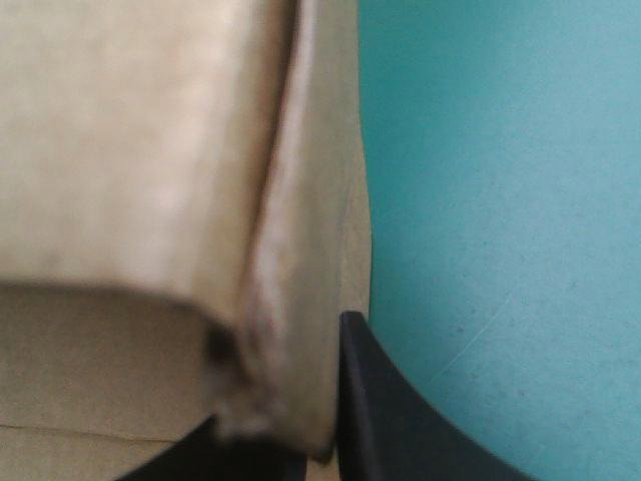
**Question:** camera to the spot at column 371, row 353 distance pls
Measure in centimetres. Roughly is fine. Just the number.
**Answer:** 10

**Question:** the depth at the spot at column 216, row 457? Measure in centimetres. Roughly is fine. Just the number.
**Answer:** 6

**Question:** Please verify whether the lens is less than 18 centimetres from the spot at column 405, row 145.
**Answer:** nope

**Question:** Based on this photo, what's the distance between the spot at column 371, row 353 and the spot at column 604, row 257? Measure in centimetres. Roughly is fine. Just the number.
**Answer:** 15

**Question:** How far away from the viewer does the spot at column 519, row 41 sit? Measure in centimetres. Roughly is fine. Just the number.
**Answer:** 25

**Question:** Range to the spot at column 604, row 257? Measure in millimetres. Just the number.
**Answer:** 202

